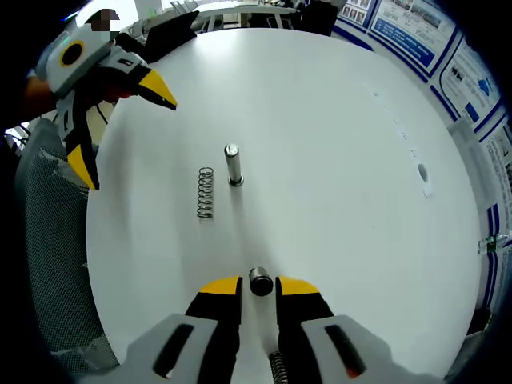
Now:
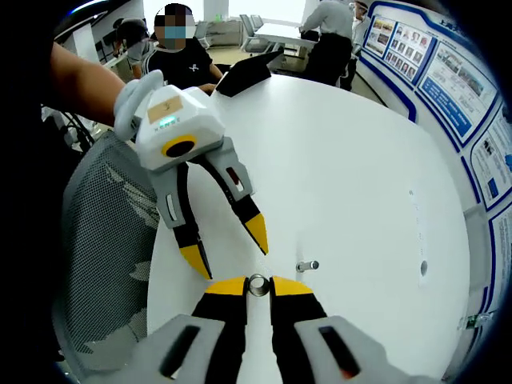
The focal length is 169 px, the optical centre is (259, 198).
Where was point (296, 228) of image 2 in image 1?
[220, 138]
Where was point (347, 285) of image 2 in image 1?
[318, 196]
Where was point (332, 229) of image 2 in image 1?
[271, 129]
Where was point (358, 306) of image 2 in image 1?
[347, 226]
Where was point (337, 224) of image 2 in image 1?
[277, 123]
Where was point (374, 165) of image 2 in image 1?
[317, 71]
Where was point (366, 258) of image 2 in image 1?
[334, 157]
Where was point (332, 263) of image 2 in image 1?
[282, 168]
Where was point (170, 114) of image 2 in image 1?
moved
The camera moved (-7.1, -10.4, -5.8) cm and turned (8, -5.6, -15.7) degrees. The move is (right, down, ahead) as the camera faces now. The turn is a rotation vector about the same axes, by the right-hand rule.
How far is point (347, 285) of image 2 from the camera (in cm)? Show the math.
In image 1: (318, 196)
Lens distortion: too large to triangulate
Estimated depth ≈ 23.0 cm
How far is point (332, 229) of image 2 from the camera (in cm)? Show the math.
In image 1: (271, 129)
Lens distortion: too large to triangulate
Estimated depth ≈ 27.3 cm
